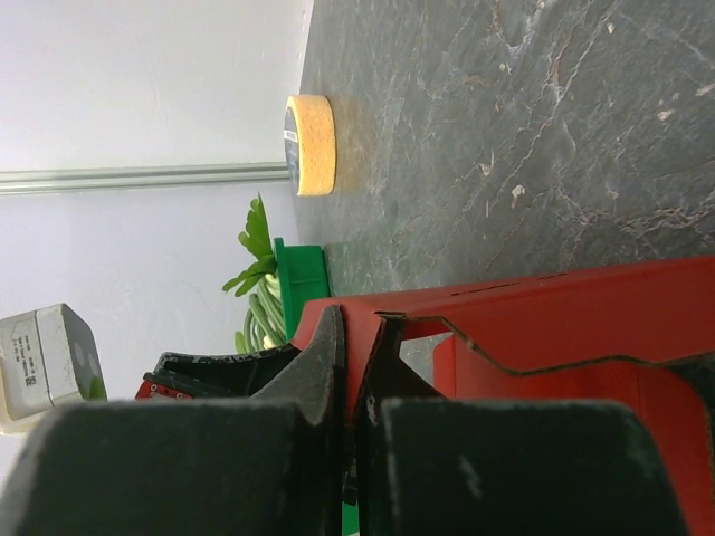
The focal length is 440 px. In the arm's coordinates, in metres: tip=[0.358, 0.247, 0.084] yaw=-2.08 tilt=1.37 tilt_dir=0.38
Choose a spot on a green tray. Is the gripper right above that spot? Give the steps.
Green tray: pixel (302, 262)
Going straight down, the gripper lands at: (539, 302)
Error right in the image ≈ -0.401 m
Error up in the image ≈ -0.063 m (measured parallel to the ground, though from here the point appears above the landing spot)
Image right, in the arm's axes = (cos(yaw), sin(yaw)) = (cos(-2.08), sin(-2.08)) = (-0.487, -0.873)
Image up, in the arm's axes = (-sin(yaw), cos(yaw)) = (0.873, -0.487)
Move = error right · image right + error up · image up = -0.401 · (-0.487, -0.873) + (-0.063) · (0.873, -0.487) = (0.140, 0.381) m
Goal = tip + move = (0.358, 0.247) + (0.140, 0.381) = (0.498, 0.628) m
Distance to move = √(0.140² + 0.381²) = 0.406 m
Lined up (within 0.02 m)? 0.406 ≥ 0.02, so no
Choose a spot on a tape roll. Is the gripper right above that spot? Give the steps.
Tape roll: pixel (308, 131)
Going straight down, the gripper lands at: (539, 302)
Error right in the image ≈ -0.317 m
Error up in the image ≈ 0.089 m
Image right, in the arm's axes = (cos(yaw), sin(yaw)) = (cos(-2.08), sin(-2.08)) = (-0.487, -0.873)
Image up, in the arm's axes = (-sin(yaw), cos(yaw)) = (0.873, -0.487)
Move = error right · image right + error up · image up = -0.317 · (-0.487, -0.873) + 0.089 · (0.873, -0.487) = (0.232, 0.233) m
Goal = tip + move = (0.358, 0.247) + (0.232, 0.233) = (0.590, 0.480) m
Distance to move = √(0.232² + 0.233²) = 0.329 m
Lined up (within 0.02 m)? 0.329 ≥ 0.02, so no
